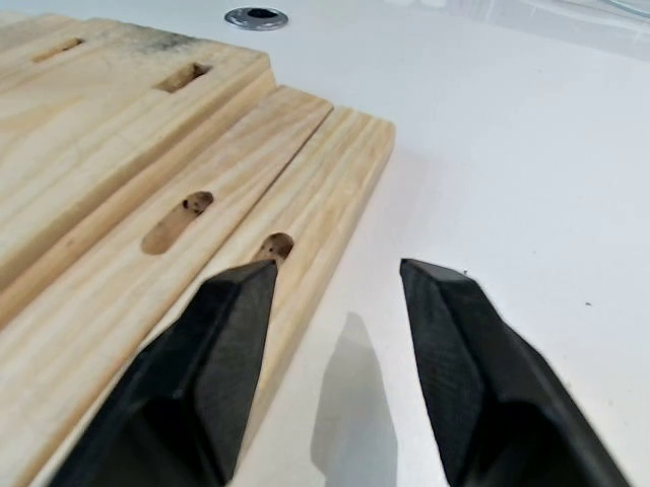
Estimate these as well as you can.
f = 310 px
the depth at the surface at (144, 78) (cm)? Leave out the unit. 16.3
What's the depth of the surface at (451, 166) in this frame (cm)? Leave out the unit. 18.2
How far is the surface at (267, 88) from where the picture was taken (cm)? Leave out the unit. 19.7
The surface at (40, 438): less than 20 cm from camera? yes
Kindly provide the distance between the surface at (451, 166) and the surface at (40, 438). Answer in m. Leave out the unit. 0.203
